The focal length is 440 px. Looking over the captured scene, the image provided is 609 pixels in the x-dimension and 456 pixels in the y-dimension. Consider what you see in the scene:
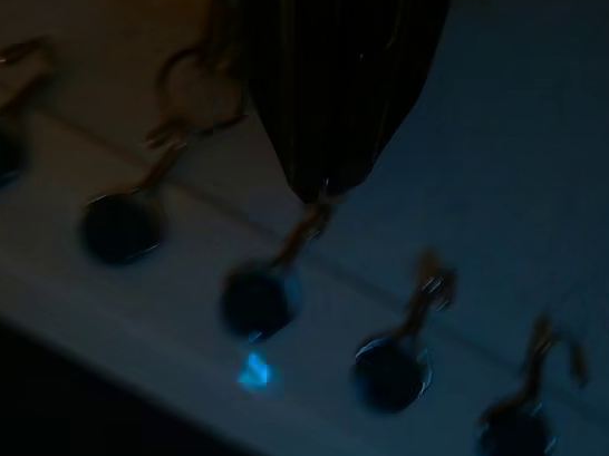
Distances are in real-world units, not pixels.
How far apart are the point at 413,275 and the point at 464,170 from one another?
36 millimetres

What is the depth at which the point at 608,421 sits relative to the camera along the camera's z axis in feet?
0.43

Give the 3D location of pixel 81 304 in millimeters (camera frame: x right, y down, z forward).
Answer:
(-60, 21, 115)

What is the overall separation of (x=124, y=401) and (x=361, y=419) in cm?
6.5

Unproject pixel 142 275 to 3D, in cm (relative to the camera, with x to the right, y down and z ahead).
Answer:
(-4.4, 1.3, 11.8)

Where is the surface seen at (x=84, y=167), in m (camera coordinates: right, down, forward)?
(-0.060, -0.017, 0.119)

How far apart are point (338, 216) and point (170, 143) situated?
0.170 feet

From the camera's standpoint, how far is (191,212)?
122mm

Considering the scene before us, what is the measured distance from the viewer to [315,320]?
4.87 inches

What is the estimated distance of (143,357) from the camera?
0.379 ft

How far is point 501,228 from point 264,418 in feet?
0.29

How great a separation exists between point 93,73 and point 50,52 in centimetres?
1.3

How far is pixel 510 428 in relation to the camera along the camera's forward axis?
12.7 cm

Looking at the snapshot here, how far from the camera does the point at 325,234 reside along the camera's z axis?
0.419 feet

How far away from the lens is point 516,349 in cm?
13.1

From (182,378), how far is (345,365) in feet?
0.15

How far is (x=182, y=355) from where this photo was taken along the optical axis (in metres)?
0.12

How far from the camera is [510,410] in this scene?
12.8cm
